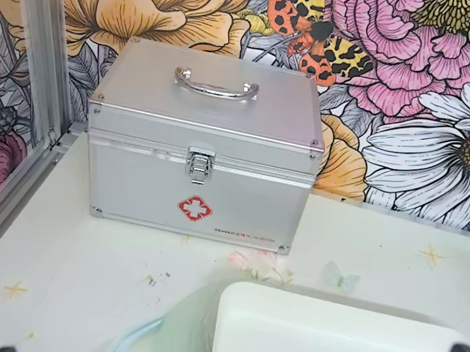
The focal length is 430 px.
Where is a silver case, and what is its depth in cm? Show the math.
Location: (159, 125)
Opposite edges: (89, 120), (320, 168)
Apparent size = √((320 - 89)² + (168 - 120)²) = 236 px
Actual size ≈ 24.9 cm
Depth = focal length · actual size / apparent size = 430 · 24.9 / 236 = 45.4 cm
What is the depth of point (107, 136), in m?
0.461
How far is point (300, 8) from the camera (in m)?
0.528
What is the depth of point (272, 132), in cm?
45.6
